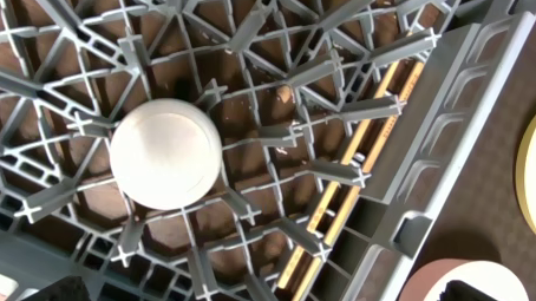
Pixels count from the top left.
Q: A point one quarter of the way from the chopsticks seen at 379,143 toward the white cup seen at 165,154 lies on which side of the chopsticks seen at 379,143, left or right?
A: Left
Q: If an outpainting tool extended the scene outward past the white cup seen at 165,154, away from the chopsticks seen at 379,143, which border would grow, right or left?
A: Left
Q: When painting this scene from back to front, would the chopsticks seen at 379,143 be painted before the white cup seen at 165,154?
A: Yes
